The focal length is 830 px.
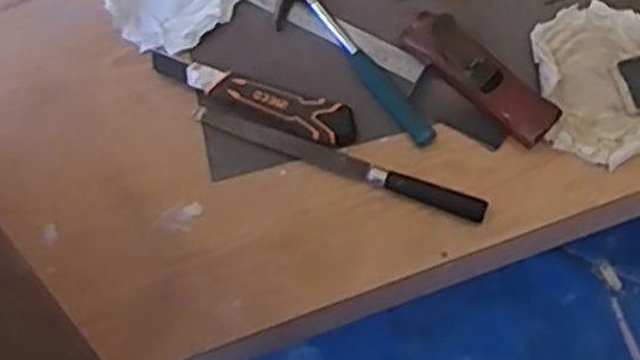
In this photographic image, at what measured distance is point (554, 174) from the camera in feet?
2.810

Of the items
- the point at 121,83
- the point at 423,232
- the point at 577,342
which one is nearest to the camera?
the point at 423,232

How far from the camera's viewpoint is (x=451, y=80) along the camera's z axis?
88.9 cm

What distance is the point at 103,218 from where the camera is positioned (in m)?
0.904

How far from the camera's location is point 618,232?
4.647 ft

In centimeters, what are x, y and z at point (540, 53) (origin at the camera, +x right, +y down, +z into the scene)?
(24.1, -13.8, 89.0)

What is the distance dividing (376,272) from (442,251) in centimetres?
7.1

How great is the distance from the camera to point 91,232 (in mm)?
902

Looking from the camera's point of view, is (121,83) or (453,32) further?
(121,83)

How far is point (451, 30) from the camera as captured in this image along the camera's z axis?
0.855 m

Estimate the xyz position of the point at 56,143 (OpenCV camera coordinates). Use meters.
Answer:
(-0.286, -0.041, 0.934)

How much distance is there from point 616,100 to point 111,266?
55.9 cm

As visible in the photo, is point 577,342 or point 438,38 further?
point 577,342

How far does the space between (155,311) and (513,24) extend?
1.628ft

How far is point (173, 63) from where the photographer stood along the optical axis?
3.049 ft

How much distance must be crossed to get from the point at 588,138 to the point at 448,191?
0.157 metres

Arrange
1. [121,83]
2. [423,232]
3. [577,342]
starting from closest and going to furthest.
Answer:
[423,232] < [121,83] < [577,342]

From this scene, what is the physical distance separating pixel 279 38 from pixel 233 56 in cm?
5.5

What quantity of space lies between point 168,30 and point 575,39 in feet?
1.485

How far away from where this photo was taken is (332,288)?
85.1cm

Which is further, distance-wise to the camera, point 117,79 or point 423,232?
point 117,79

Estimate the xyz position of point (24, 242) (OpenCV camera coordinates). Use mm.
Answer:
(-307, 64, 905)

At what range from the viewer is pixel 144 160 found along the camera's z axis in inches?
36.15
